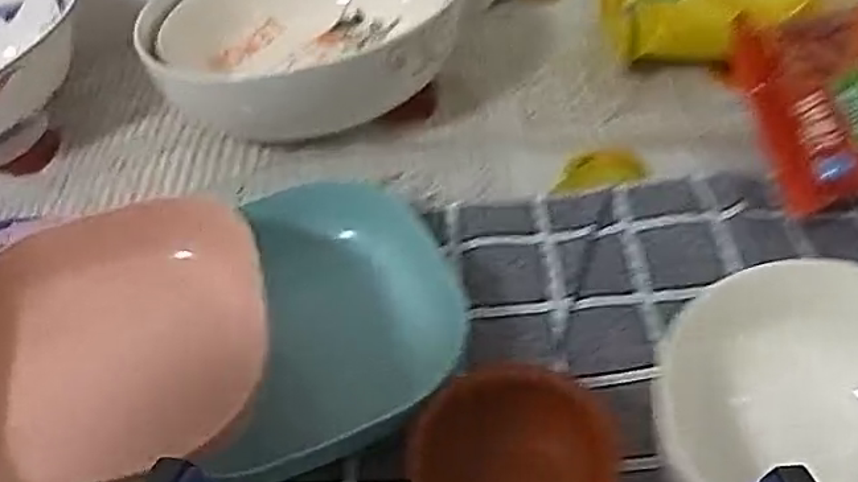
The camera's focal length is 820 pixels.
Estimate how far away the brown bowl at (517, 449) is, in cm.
27.5
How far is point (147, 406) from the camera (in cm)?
28.0
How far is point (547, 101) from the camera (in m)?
0.46
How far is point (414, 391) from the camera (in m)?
0.32
